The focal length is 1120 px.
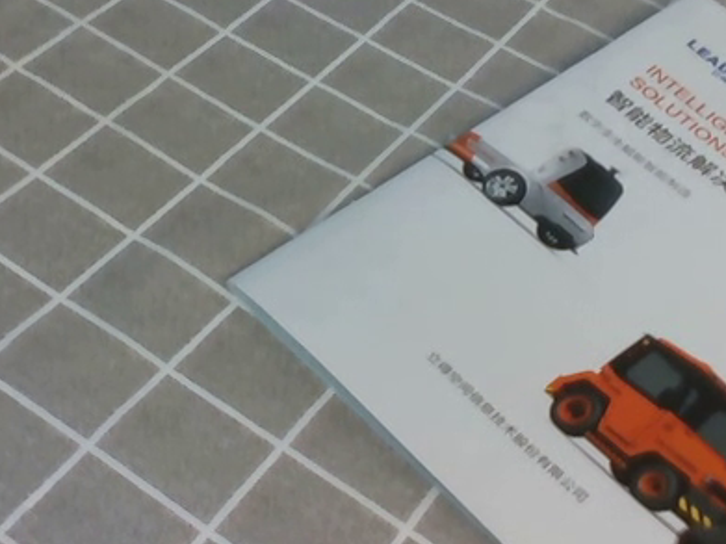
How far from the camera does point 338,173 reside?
0.455 metres

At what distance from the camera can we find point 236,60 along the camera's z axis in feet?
1.610

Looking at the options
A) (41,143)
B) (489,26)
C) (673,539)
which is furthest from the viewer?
(489,26)

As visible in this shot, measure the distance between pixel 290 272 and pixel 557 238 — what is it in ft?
0.354

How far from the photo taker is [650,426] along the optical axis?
39.4cm

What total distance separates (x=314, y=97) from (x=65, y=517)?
0.717 feet

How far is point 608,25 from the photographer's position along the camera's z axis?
1.790 feet

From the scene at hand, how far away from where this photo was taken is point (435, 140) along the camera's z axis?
47.6 centimetres

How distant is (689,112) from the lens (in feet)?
1.659

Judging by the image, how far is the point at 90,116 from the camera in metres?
0.455

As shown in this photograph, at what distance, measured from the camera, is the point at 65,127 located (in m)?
0.448

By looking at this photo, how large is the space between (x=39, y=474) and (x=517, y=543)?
15.2cm

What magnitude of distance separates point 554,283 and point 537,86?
0.389 feet

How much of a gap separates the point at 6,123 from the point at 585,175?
0.771 ft

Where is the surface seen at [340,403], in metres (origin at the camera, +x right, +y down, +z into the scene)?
(-0.008, 0.045, 0.382)

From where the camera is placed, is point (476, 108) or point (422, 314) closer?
point (422, 314)

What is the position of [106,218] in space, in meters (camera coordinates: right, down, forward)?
(-0.096, -0.020, 0.421)

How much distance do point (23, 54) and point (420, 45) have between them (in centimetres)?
17.5

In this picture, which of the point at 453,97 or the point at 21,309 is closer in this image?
the point at 21,309

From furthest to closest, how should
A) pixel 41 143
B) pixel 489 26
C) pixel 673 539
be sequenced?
pixel 489 26
pixel 41 143
pixel 673 539

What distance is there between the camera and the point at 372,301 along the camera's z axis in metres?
0.410

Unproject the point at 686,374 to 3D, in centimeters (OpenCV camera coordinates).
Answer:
(11.6, 3.7, 41.2)
